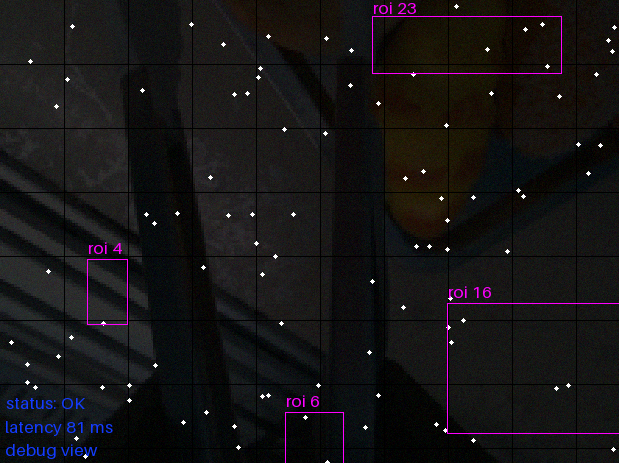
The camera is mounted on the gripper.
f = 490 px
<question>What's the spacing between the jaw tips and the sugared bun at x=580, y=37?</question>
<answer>18.6 cm.</answer>
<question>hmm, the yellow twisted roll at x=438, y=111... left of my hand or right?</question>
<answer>Right.</answer>
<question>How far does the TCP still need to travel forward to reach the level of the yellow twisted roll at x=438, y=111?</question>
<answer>13.8 cm.</answer>
